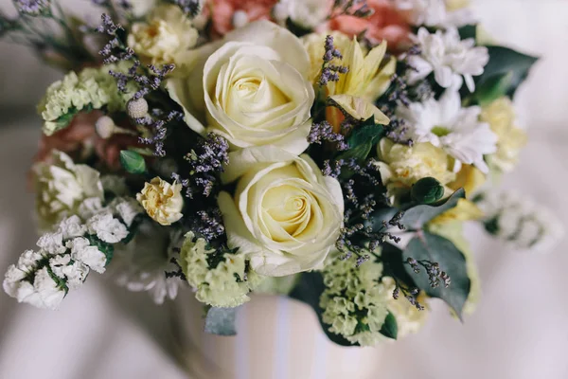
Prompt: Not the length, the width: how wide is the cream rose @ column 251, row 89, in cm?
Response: I'd estimate 7.0 centimetres.

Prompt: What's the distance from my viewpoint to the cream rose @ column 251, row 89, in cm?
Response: About 36.0 centimetres.

